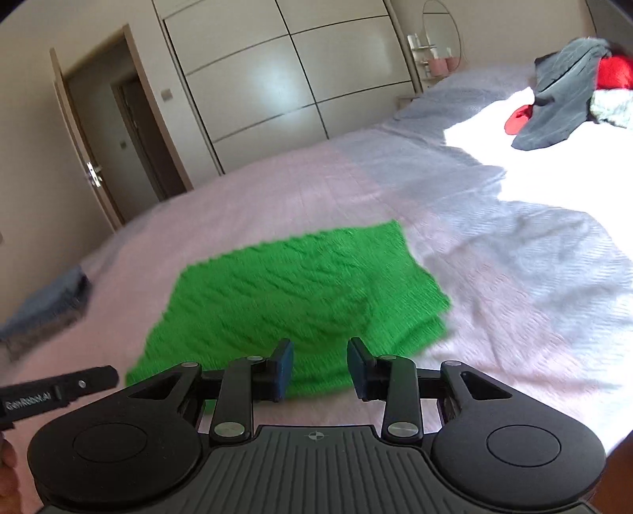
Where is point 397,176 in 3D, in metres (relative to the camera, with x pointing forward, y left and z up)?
(0.613, -0.176, 0.216)

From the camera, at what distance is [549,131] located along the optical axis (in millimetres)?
416

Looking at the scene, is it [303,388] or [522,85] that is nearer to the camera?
[303,388]

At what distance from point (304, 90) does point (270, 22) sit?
667mm

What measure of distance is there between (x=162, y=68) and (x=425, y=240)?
246.8 centimetres

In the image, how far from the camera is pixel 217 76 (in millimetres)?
1795

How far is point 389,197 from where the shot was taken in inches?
20.27

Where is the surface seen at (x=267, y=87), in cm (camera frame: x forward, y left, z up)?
(190.6, 38.5, 141.6)

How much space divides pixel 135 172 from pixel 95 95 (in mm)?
1190

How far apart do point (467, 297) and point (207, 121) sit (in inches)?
91.37

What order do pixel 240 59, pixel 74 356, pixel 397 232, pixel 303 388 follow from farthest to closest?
pixel 240 59 → pixel 74 356 → pixel 397 232 → pixel 303 388

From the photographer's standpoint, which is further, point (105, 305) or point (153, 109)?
point (153, 109)

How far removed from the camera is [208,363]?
0.238 meters

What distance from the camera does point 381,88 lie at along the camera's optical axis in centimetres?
200.8

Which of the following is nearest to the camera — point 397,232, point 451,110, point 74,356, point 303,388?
point 303,388

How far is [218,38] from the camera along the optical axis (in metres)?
1.631

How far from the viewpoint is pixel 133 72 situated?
226.4cm

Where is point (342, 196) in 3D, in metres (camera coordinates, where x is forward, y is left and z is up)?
(0.606, -0.051, 0.161)

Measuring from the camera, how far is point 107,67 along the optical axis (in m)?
2.080

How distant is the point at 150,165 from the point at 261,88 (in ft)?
6.155

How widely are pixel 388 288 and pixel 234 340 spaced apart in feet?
0.462

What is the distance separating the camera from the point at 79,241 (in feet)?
5.747

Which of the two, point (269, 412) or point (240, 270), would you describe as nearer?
point (269, 412)
